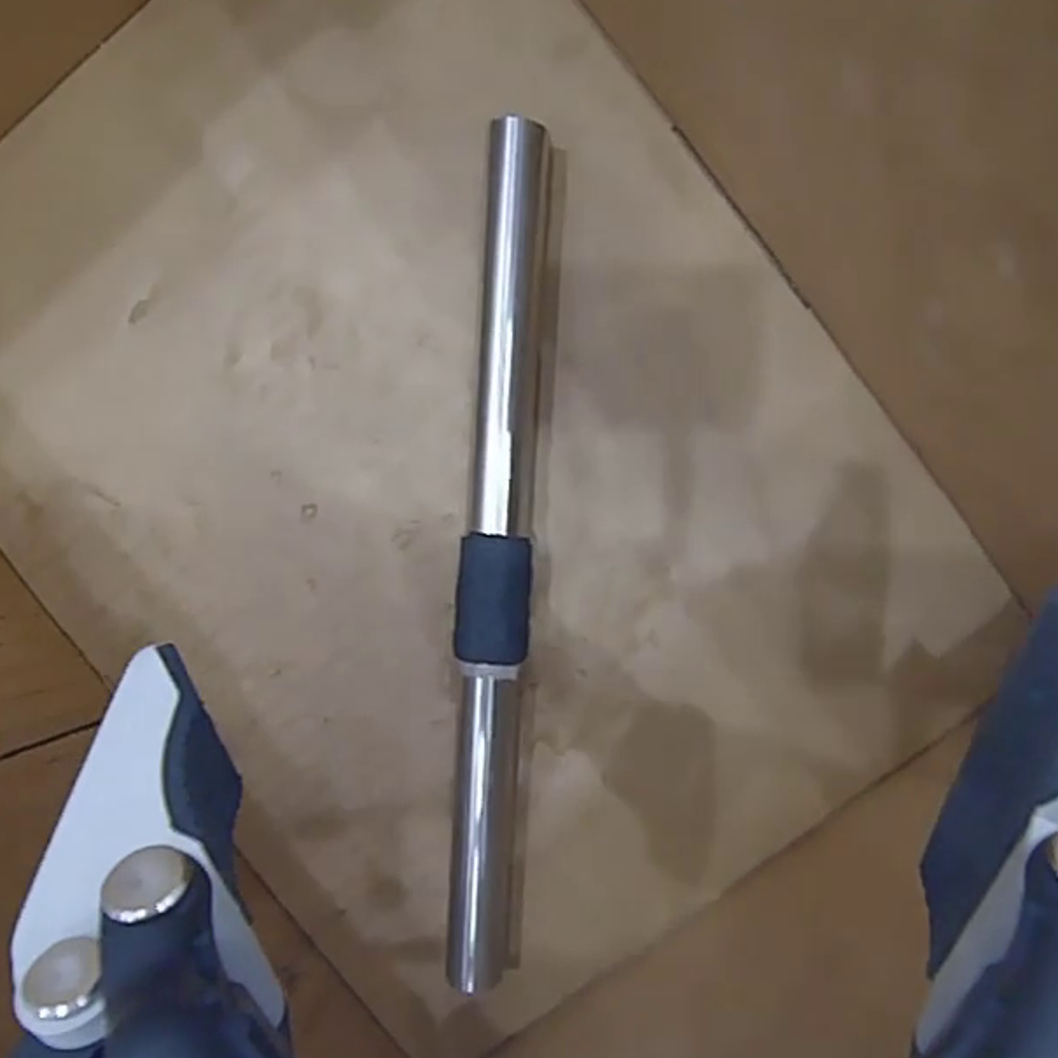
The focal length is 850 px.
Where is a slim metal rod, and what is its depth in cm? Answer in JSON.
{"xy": [501, 396], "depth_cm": 22.6}
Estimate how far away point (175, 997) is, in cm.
7.2
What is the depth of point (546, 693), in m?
0.242
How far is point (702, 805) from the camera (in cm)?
24.2
